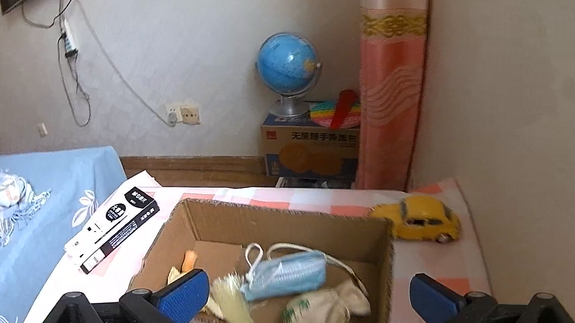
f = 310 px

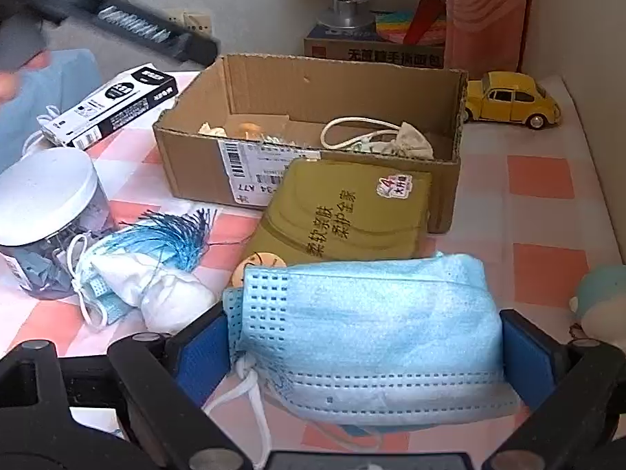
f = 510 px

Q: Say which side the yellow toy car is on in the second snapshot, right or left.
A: right
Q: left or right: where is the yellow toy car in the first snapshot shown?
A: right
